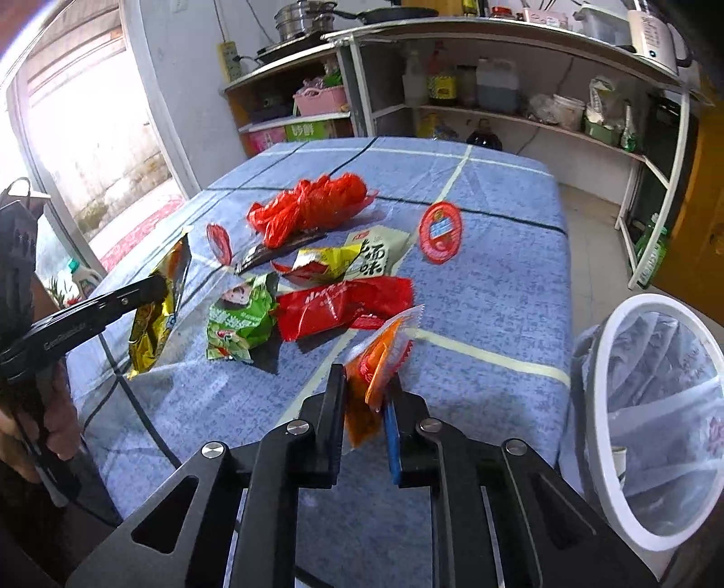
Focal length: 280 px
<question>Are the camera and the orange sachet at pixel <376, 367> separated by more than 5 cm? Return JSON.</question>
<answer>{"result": true}</answer>
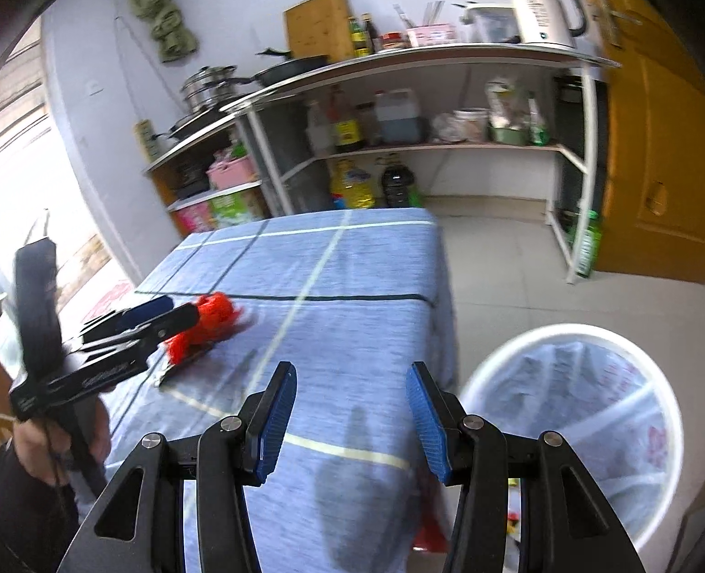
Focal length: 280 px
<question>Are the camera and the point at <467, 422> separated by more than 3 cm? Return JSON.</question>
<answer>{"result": true}</answer>
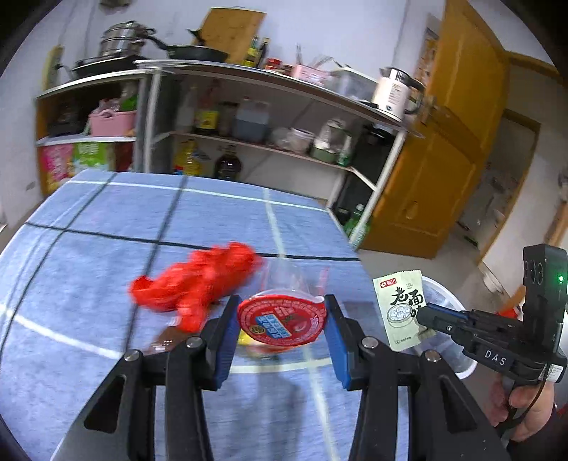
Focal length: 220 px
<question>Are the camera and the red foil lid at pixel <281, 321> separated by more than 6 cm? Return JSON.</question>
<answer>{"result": true}</answer>
